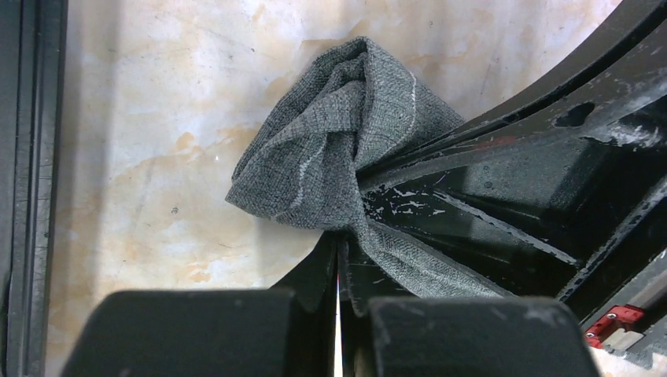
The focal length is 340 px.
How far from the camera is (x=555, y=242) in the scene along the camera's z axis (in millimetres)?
104

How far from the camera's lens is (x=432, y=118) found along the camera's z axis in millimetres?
128

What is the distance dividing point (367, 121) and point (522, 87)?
0.365ft

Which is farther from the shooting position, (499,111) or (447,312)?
(499,111)

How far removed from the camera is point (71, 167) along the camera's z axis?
0.109 meters

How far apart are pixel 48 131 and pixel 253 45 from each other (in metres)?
0.067

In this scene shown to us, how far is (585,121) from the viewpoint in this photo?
0.082 metres

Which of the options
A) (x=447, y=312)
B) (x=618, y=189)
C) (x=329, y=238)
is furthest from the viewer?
(x=329, y=238)

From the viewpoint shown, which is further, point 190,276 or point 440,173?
point 190,276

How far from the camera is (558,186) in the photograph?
104 mm

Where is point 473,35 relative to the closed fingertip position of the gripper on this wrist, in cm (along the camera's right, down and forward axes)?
(6.2, -9.0, 0.6)

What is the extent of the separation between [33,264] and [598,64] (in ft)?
0.545

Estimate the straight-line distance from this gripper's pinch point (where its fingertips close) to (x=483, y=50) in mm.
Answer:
109

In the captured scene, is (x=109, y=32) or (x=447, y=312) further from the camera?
(x=109, y=32)

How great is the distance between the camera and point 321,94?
0.128 meters

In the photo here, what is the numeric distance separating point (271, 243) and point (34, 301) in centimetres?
7.6

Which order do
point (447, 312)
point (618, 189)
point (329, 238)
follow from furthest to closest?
1. point (329, 238)
2. point (618, 189)
3. point (447, 312)

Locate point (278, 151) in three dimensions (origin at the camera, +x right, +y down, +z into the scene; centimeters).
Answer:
(-2.1, -1.3, 11.8)

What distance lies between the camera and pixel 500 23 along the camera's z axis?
16.0 centimetres

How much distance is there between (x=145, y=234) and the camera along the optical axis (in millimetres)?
123

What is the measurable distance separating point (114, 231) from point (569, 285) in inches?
5.97

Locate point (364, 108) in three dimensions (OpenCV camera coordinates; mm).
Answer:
(9, -27, 115)

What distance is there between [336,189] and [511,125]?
0.058 meters

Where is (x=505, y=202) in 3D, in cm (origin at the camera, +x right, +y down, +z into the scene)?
(5.4, 0.4, 11.1)

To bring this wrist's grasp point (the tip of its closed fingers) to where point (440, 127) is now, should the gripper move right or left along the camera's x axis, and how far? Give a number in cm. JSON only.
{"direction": "right", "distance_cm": 3.9}

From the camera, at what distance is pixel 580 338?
0.031 meters

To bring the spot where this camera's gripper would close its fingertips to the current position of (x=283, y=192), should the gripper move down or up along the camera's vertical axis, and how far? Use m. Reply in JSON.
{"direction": "up", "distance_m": 0.018}
